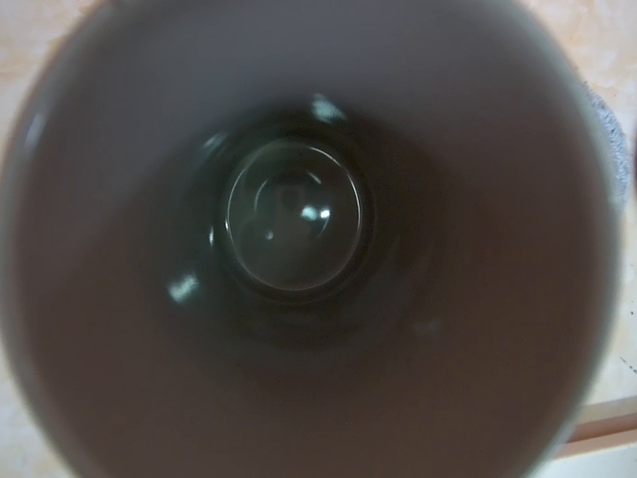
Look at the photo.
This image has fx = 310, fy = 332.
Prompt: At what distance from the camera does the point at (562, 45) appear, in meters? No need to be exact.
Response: ~0.17 meters

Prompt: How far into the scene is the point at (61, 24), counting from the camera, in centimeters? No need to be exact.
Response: ~13 centimeters

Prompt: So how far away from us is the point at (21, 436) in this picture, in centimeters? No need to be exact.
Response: ~14 centimeters

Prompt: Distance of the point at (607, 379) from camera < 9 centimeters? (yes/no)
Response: no

